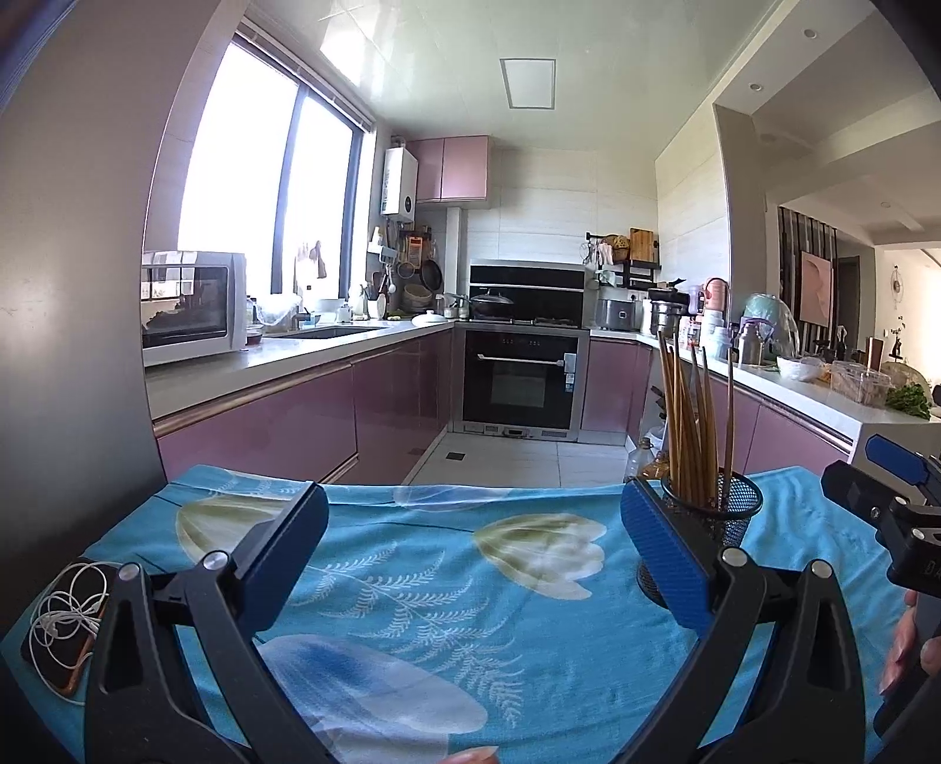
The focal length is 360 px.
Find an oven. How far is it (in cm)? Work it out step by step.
Location: (521, 378)
Opposite edges: (455, 377), (584, 385)
Size in the image = sqrt((584 - 455)^2 + (385 - 377)^2) = 129 px
Actual size: about 89.3 cm
Depth = focal length * actual size / size in the image = 360 * 89.3 / 129 = 249.2 cm
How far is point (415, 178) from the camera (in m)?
2.512
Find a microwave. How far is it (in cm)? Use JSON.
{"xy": [191, 292], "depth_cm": 61.3}
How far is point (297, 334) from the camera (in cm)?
146.2
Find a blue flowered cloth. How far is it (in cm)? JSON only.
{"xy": [446, 619], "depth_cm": 22.2}
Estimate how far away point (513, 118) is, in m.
2.084
